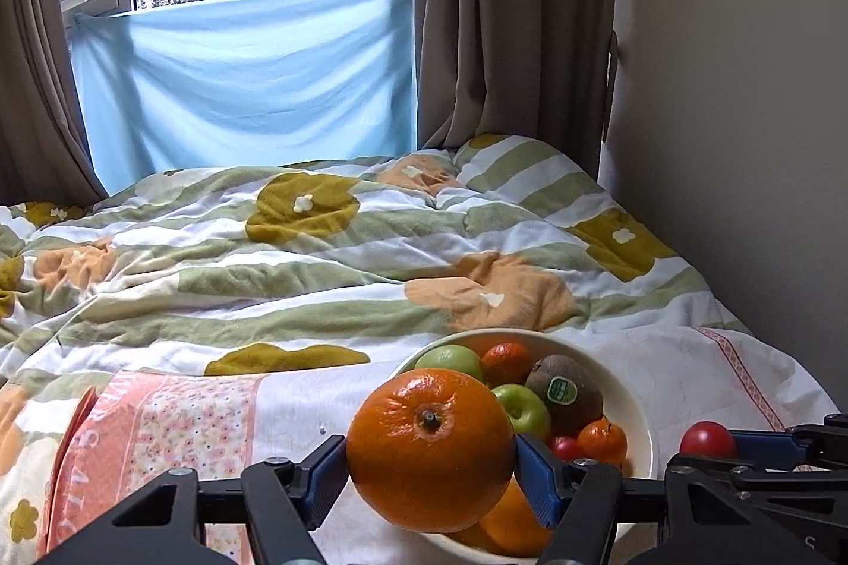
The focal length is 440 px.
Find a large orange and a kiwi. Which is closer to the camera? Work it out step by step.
Large orange: at (431, 451), depth ≈ 12.5 cm
Kiwi: at (563, 382), depth ≈ 30.2 cm
Comparison: 12.5 < 30.2
Answer: large orange
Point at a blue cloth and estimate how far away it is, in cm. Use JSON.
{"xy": [305, 73], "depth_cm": 118.8}
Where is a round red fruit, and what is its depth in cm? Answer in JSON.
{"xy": [708, 438], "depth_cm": 17.9}
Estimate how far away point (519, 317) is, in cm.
69.6
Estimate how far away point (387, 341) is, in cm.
65.5
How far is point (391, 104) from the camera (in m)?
1.318
